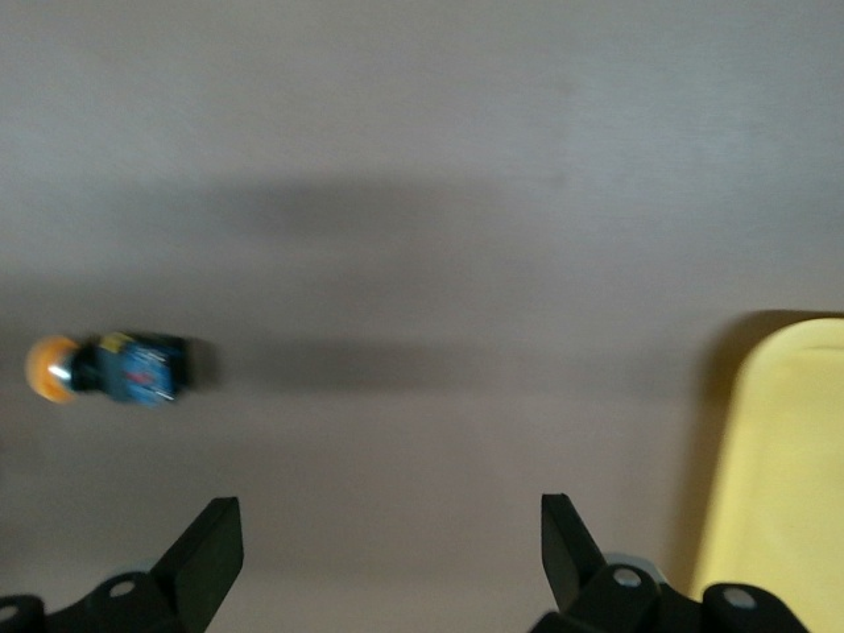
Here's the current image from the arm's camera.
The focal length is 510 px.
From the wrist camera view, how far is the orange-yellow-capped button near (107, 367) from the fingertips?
About 0.221 meters.
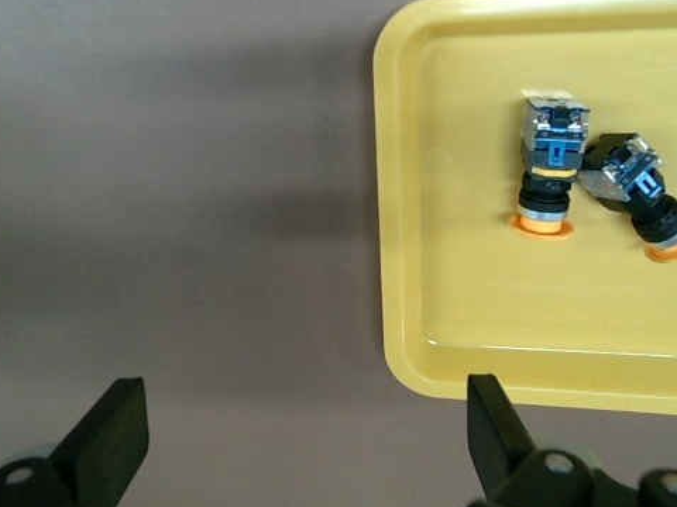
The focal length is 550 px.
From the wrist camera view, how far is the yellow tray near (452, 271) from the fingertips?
About 0.225 meters.
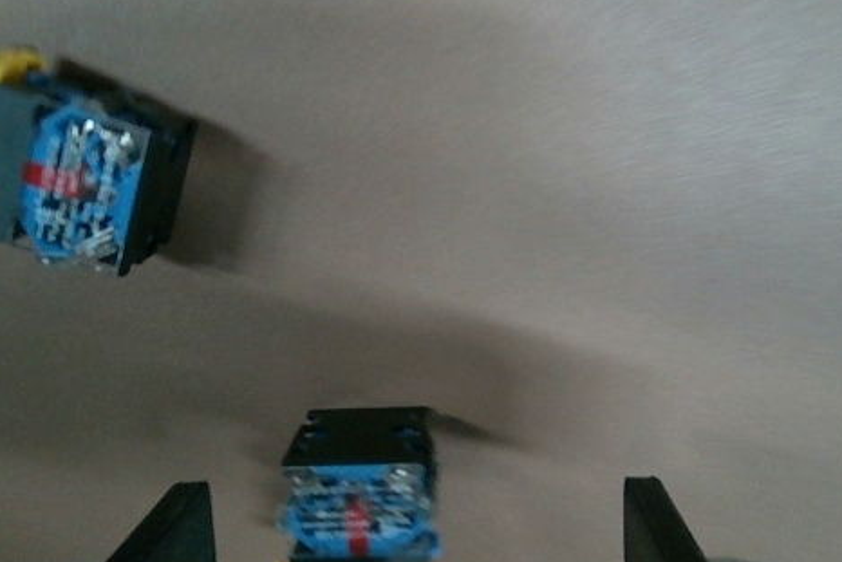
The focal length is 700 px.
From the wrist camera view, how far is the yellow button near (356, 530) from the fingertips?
About 0.017 meters.
